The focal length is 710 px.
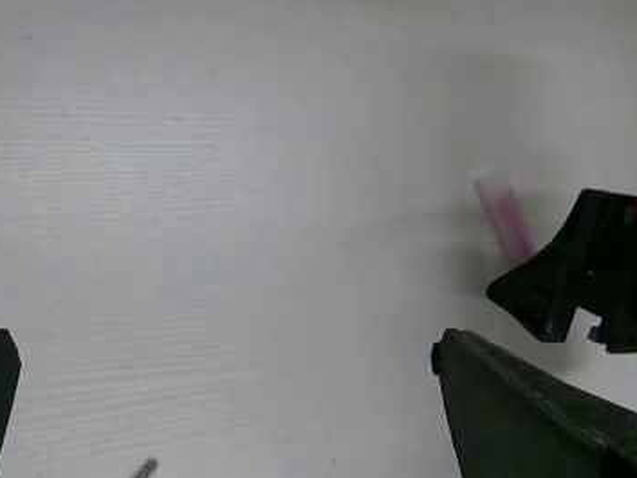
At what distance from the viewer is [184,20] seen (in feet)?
1.403

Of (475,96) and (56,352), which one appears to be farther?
(475,96)

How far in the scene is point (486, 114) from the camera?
551 mm

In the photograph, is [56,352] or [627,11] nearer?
[56,352]

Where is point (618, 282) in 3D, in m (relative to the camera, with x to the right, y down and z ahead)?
(0.182, 0.027, 0.447)

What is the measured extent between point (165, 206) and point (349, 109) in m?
0.151

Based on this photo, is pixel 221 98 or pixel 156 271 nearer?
pixel 156 271

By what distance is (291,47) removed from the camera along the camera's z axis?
18.33 inches

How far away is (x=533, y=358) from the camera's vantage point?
0.550 metres

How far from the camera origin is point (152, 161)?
406 mm

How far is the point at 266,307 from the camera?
1.424 feet

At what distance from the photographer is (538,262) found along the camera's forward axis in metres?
0.483

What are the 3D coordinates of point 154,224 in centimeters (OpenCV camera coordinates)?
(-9.5, -0.8, 40.2)

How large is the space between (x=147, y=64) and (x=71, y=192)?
3.57 inches

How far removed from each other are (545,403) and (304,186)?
14.30 inches

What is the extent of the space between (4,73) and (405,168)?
10.58 inches

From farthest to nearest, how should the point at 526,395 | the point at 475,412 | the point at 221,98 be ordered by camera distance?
1. the point at 221,98
2. the point at 475,412
3. the point at 526,395

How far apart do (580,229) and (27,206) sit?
0.326m

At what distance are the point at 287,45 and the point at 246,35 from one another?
0.099 ft

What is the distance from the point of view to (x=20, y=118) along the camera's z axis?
369 mm

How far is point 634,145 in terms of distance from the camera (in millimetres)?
643

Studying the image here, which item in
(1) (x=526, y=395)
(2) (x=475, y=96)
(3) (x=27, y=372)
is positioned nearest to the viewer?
(1) (x=526, y=395)

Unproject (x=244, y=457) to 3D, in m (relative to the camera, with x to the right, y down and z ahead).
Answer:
(-0.044, 0.130, 0.415)
